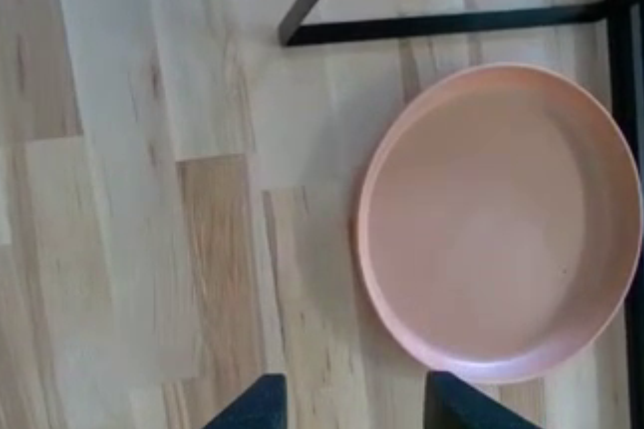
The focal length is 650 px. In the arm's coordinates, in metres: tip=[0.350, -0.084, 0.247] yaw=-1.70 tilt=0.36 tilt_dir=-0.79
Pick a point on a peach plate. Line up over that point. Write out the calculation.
Peach plate: pixel (499, 224)
Going straight down, the gripper lands at: (213, 290)
Gap right in the image ~ 0.176 m
Gap up in the image ~ 0.037 m
Image right, in the arm's axes = (cos(yaw), sin(yaw)) = (cos(-1.70), sin(-1.70)) = (-0.129, -0.992)
Image up, in the arm's axes = (-sin(yaw), cos(yaw)) = (0.992, -0.129)
Move = gap right * image right + gap up * image up = 0.176 * (-0.129, -0.992) + 0.037 * (0.992, -0.129) = (0.014, -0.179) m
New position = tip + move = (0.350, -0.084) + (0.014, -0.179) = (0.364, -0.263) m
Length of the move = sqrt(0.014**2 + (-0.179)**2) = 0.180 m
Lined up already (within 0.02 m)? 0.180 >= 0.02, so no
